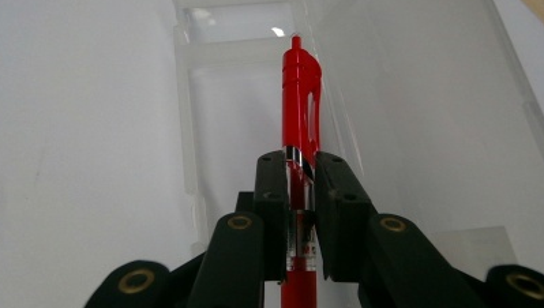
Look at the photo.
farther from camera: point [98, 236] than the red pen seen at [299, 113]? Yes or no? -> yes
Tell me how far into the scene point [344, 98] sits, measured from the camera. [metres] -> about 0.17 metres
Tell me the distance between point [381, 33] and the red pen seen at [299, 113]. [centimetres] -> about 12 centimetres
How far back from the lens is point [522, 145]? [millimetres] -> about 170 millimetres
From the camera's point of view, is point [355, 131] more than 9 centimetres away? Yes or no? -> yes
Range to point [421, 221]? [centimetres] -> about 15 centimetres
